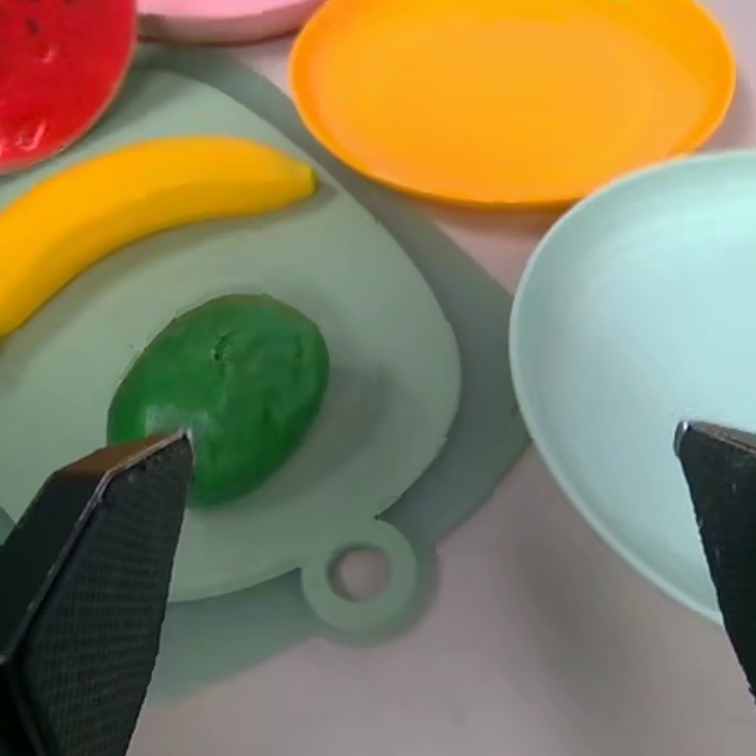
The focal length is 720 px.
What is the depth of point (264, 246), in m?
0.287
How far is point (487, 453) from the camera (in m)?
0.232
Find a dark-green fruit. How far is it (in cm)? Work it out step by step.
Pixel: (236, 373)
Opposite edges: (155, 339), (296, 446)
Size in pixels = sqrt((296 - 155)**2 + (446 - 339)**2) = 177 px
Physical size ~ 5.0 cm
Distance from the camera = focal length * physical size / size in pixels = 720 * 5.0 / 177 = 20.3 cm
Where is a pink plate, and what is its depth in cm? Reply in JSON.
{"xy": [219, 9], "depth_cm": 38.4}
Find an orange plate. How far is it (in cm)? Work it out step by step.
Pixel: (492, 91)
Opposite edges: (293, 90), (733, 90)
Size in pixels = 733 - 293 = 440 px
Physical size ~ 19.0 cm
Distance from the camera = focal length * physical size / size in pixels = 720 * 19.0 / 440 = 31.1 cm
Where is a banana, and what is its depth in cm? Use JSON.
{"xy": [131, 192], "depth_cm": 27.4}
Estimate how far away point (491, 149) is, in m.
0.312
